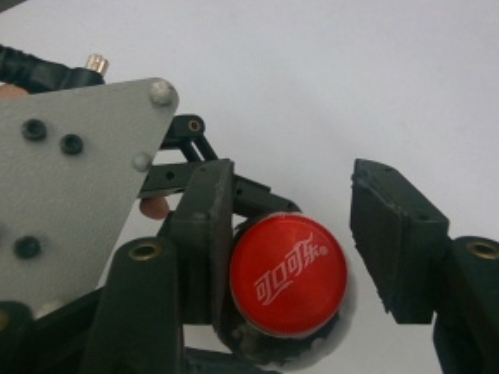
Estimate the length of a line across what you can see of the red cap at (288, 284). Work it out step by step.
Real span: about 2.9 cm
Endpoints: (288, 214), (288, 336)
Span in the image = 336 - 214 = 122 px
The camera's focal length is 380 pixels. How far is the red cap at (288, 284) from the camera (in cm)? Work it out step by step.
Distance = focal length * real span / span in the image = 380 * 2.9 / 122 = 9.0 cm
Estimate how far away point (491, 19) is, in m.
0.363
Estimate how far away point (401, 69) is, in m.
0.344
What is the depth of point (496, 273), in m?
0.063
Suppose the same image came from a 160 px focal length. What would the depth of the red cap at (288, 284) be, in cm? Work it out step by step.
Distance = focal length * real span / span in the image = 160 * 2.9 / 122 = 3.8 cm
